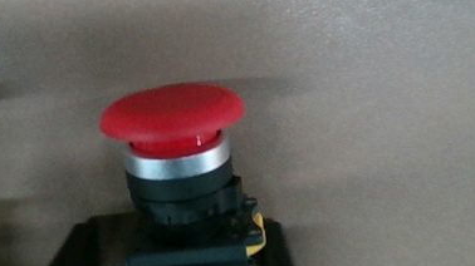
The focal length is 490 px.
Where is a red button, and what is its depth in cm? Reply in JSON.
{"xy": [174, 121], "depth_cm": 12.7}
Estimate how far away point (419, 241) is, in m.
0.158
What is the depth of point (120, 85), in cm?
15.4
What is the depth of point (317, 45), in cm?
15.1
